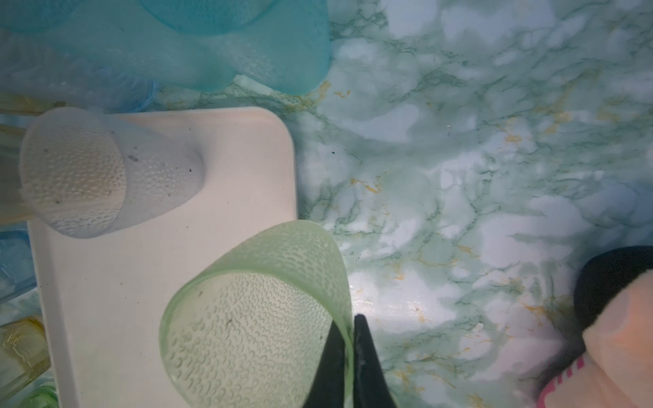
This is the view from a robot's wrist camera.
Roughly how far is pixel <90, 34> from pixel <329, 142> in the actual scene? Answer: 14.4 centimetres.
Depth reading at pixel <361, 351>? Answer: 7.1 centimetres.
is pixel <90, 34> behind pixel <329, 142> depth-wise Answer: Nope.
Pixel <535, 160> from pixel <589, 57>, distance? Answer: 8.3 centimetres.
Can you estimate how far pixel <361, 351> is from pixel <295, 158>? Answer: 15.7 centimetres.
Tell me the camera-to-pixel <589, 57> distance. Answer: 17.8 centimetres.
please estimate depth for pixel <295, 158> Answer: 19.9 centimetres.
